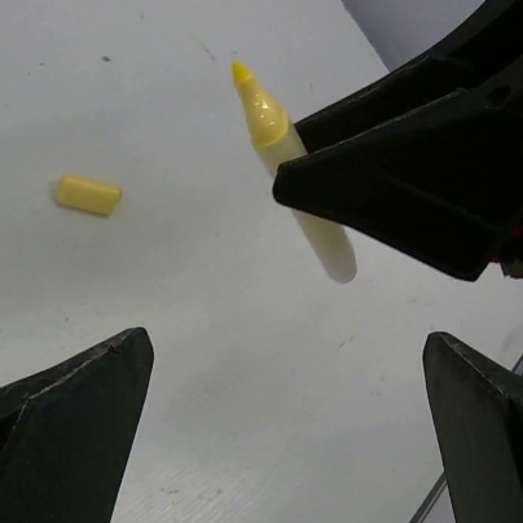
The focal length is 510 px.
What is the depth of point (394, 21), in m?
0.712
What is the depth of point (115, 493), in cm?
12.6
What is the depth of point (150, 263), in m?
0.391
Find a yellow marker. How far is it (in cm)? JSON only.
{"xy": [78, 192], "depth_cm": 36.5}
